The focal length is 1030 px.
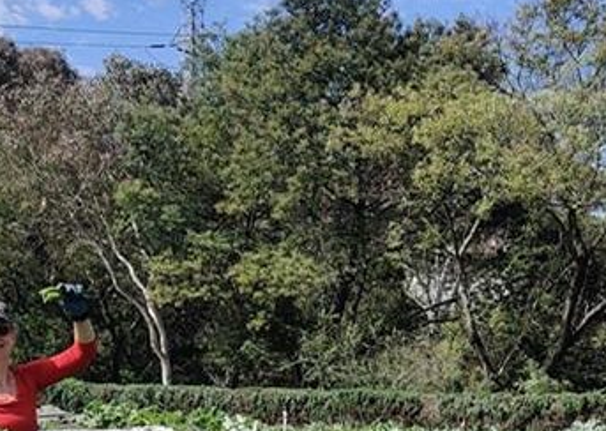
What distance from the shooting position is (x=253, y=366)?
68.6ft

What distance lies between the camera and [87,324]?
13.7ft

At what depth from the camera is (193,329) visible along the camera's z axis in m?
22.1

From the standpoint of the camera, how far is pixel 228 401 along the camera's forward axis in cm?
1676

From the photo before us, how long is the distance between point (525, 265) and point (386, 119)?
4042 mm

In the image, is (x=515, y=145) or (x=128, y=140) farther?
(x=128, y=140)

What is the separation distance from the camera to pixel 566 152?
15.8m

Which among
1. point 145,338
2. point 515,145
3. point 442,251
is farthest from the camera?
point 145,338

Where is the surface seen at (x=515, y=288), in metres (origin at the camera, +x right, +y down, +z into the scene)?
(4.04, 1.39, 19.35)

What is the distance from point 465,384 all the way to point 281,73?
6891 millimetres

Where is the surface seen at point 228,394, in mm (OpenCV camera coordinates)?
(-1191, 2908, 16814)

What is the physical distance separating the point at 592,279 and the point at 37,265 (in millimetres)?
11565

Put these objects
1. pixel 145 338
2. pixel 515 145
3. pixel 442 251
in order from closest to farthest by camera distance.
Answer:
1. pixel 515 145
2. pixel 442 251
3. pixel 145 338

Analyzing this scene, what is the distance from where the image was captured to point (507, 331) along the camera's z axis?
18.6 metres

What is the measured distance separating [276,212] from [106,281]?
4.90 m

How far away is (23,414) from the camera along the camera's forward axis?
398cm

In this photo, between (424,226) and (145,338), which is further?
(145,338)

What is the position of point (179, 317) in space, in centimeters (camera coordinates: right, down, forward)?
(-258, 215, 2202)

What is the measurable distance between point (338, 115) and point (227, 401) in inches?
228

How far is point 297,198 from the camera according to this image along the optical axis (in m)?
19.3

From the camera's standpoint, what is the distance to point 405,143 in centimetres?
1803

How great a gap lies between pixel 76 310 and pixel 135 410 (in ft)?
43.5
